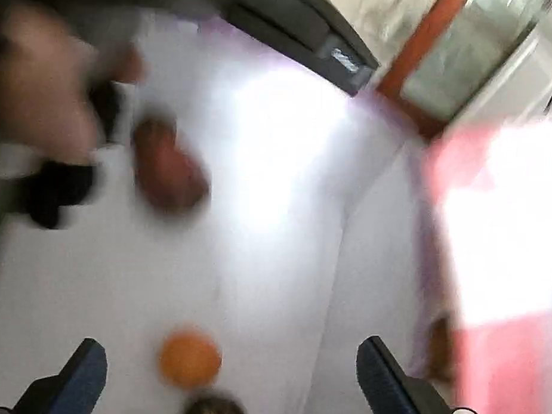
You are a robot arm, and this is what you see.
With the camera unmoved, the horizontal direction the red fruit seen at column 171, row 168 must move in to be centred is right.
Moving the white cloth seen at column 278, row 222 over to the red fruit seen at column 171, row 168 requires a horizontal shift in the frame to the left.
